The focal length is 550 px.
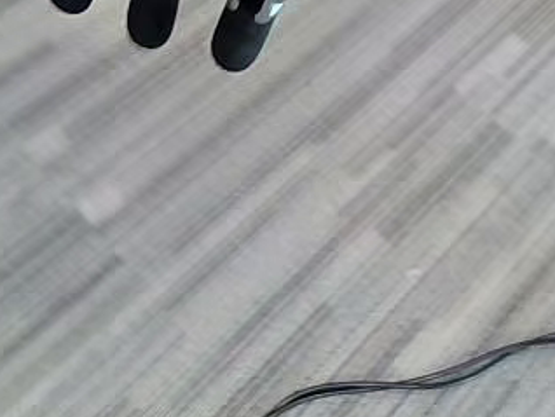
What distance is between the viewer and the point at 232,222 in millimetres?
638

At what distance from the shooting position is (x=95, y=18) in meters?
0.707

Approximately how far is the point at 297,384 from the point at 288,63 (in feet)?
1.298

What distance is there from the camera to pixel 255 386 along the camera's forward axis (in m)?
0.580

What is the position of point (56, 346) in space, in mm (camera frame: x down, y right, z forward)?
(146, -232, 560)

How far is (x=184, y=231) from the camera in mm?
630

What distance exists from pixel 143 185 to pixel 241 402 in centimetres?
26.4

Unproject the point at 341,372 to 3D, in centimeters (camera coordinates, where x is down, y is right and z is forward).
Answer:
(16.9, 6.3, 59.2)

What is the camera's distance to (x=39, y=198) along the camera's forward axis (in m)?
0.609

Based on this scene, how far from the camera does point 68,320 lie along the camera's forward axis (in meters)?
0.571

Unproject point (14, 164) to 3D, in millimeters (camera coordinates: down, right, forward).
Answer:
(-51, -313, 618)

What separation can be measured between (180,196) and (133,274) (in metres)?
0.108

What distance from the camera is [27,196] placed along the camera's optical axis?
1.991 ft

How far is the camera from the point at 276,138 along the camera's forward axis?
0.679 m

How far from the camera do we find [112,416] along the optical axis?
552 mm

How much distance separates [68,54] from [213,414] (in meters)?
0.475
